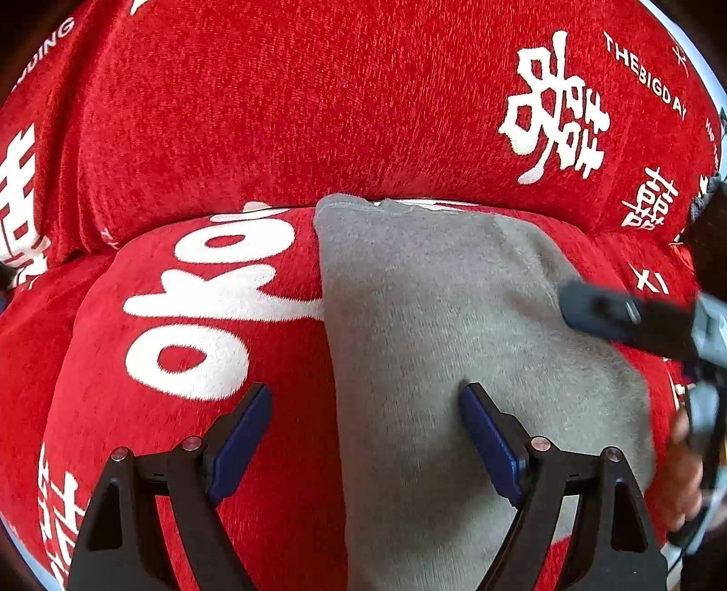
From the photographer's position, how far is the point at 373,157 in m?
0.24

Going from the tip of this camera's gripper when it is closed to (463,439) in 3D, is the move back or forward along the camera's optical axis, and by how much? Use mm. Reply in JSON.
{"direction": "back", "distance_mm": 26}

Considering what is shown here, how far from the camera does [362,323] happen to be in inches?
5.96

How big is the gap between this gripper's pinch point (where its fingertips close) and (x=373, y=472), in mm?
43

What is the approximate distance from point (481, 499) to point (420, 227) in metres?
0.19

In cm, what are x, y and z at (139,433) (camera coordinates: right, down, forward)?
(-16.0, 8.7, 13.4)

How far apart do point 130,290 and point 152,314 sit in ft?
0.21

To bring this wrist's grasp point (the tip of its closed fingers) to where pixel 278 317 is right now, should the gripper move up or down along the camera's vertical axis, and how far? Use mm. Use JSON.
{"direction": "up", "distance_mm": 30}

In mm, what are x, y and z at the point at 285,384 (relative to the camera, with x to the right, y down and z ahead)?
(-51, 47, 167)

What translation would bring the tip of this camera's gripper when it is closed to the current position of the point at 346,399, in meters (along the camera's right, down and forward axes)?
(-0.009, 0.008, -0.002)

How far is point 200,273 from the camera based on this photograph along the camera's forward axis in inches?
8.95

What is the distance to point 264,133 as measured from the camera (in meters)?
0.20

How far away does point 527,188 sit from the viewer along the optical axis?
273 mm

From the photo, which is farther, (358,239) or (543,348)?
(358,239)

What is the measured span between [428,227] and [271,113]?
0.17 metres

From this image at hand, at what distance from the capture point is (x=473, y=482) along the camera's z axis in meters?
0.09

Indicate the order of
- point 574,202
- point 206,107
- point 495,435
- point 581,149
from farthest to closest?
1. point 574,202
2. point 581,149
3. point 206,107
4. point 495,435

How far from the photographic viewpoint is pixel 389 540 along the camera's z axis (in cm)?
8.2

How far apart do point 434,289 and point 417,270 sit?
0.77 inches

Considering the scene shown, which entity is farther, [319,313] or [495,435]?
[319,313]

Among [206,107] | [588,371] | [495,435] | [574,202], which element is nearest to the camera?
[495,435]

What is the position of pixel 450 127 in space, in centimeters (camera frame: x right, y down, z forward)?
(7.8, -16.9, 21.2)

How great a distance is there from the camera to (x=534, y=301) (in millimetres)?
158

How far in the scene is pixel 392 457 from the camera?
0.10 meters

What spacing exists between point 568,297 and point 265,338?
18.6cm

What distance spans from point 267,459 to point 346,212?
19.7 centimetres

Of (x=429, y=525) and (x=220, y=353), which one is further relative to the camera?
(x=220, y=353)
